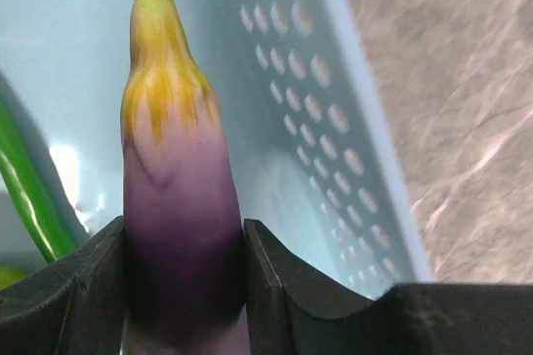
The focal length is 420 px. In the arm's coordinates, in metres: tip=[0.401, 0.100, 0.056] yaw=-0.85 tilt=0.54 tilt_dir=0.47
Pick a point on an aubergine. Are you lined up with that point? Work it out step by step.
Aubergine: at (182, 185)
Going straight down, the gripper lands at: (190, 226)
Error right in the picture ≈ -0.004 m
Error up in the picture ≈ 0.025 m
Picture right, in the arm's axes = (cos(yaw), sin(yaw)) = (cos(-0.85), sin(-0.85)) = (0.660, -0.751)
Picture up, in the arm's axes = (-sin(yaw), cos(yaw)) = (0.751, 0.660)
Move = error right * picture right + error up * picture up = -0.004 * (0.660, -0.751) + 0.025 * (0.751, 0.660) = (0.016, 0.020) m
New position = tip + move = (0.401, 0.100) + (0.016, 0.020) = (0.417, 0.120) m
Length of the move = sqrt(0.016^2 + 0.020^2) = 0.026 m
Lined up (within 0.02 m)? 0.026 >= 0.02, so no
